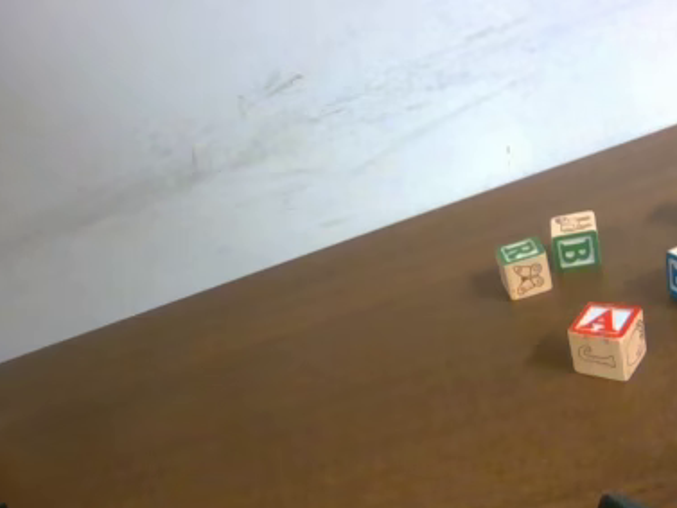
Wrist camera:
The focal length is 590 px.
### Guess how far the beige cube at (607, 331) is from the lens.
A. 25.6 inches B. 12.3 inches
B. 12.3 inches

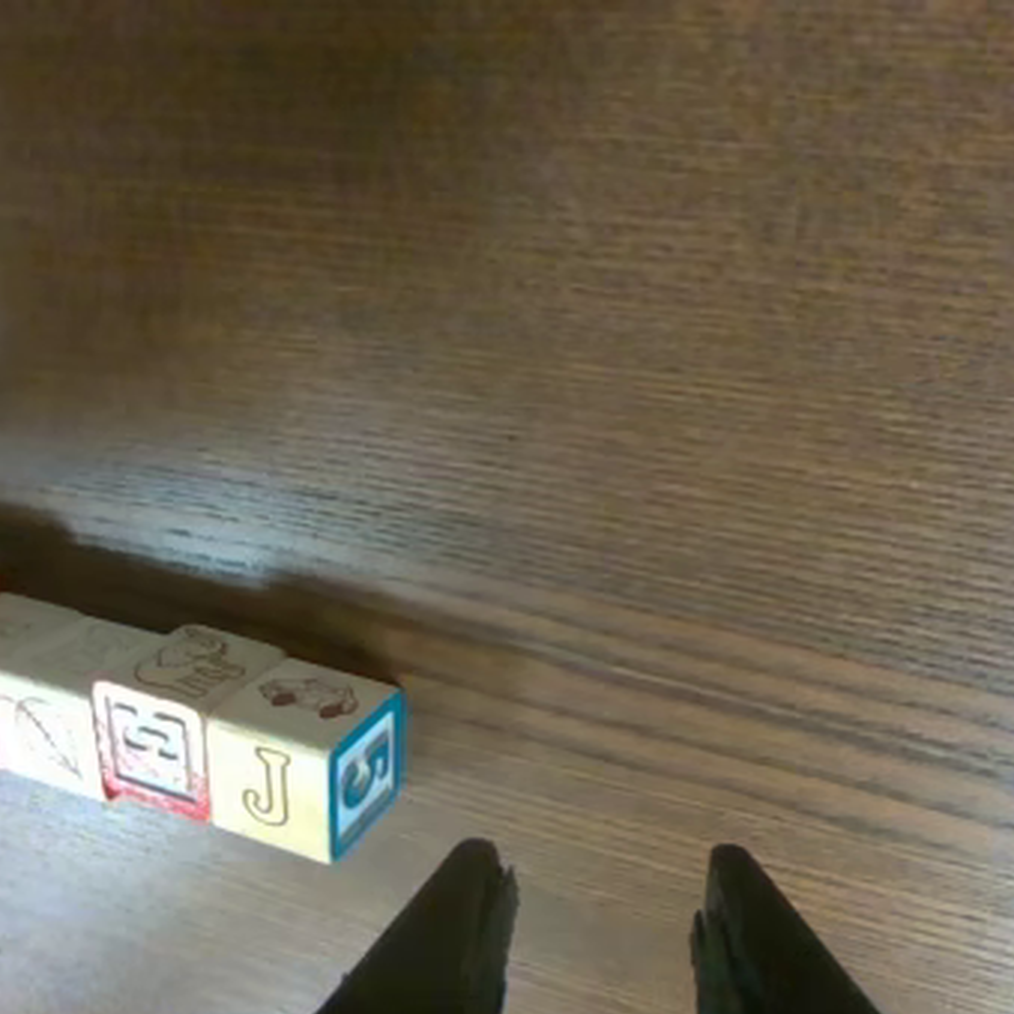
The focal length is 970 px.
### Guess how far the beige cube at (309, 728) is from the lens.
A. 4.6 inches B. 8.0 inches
B. 8.0 inches

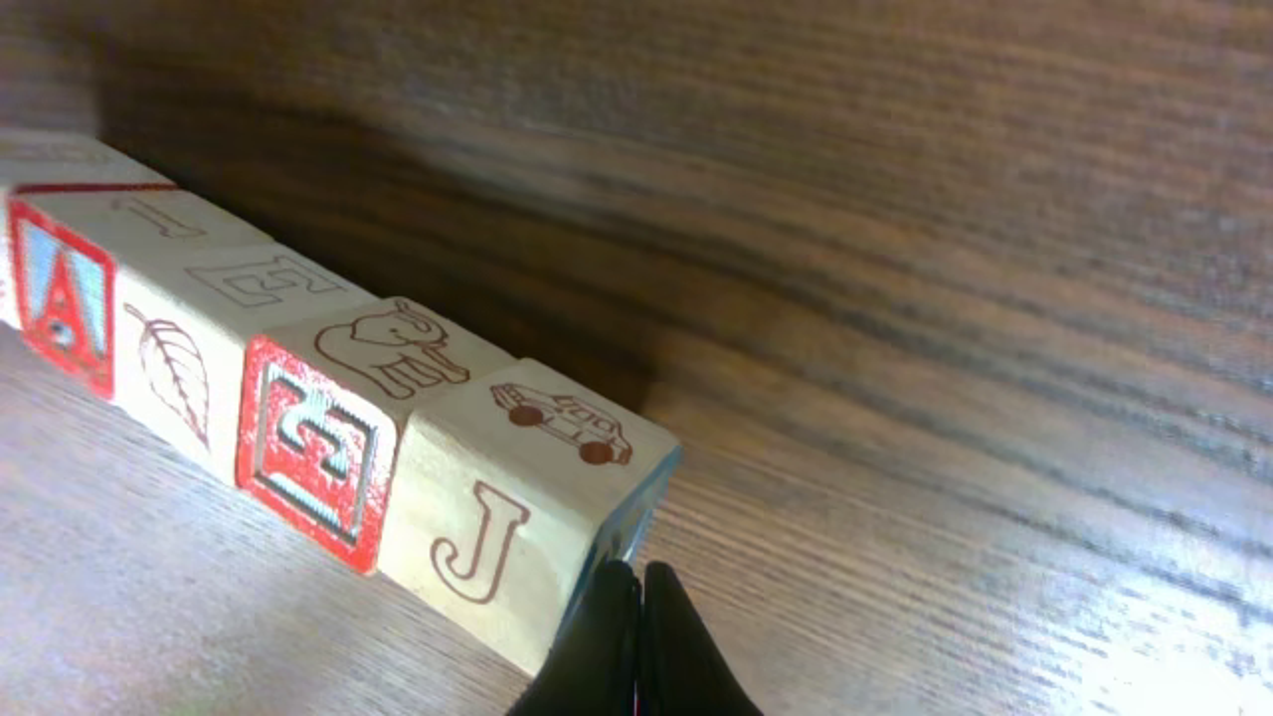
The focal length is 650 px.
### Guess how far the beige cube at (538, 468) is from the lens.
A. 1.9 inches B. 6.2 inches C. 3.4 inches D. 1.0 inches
C. 3.4 inches

